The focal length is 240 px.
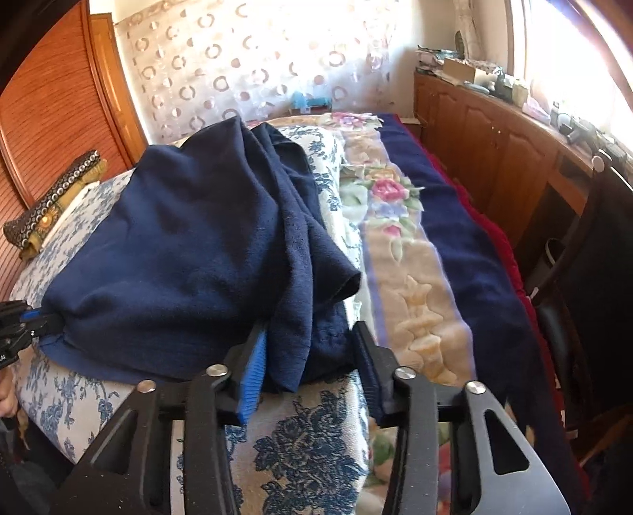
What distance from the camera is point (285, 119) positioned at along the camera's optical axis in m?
1.21

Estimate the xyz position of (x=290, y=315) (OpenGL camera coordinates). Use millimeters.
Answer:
(-8, -22, -100)

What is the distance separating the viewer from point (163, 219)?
0.584 feet

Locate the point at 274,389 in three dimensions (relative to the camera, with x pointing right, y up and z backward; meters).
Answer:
(-0.017, -0.060, -0.103)

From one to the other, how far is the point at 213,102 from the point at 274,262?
2.18 meters

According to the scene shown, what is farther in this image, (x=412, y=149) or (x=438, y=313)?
(x=412, y=149)

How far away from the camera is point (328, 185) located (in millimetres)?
217

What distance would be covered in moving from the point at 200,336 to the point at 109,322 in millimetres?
69

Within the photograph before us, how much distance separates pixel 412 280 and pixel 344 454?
0.41 m

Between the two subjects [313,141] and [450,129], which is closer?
[313,141]

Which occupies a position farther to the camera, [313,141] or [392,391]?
[313,141]

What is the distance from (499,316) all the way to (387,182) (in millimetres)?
490

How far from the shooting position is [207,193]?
0.592ft

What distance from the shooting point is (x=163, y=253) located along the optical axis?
0.15 metres

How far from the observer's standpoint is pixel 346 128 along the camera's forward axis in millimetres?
1030

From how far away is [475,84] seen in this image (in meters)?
0.87

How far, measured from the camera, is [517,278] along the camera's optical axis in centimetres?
39.0
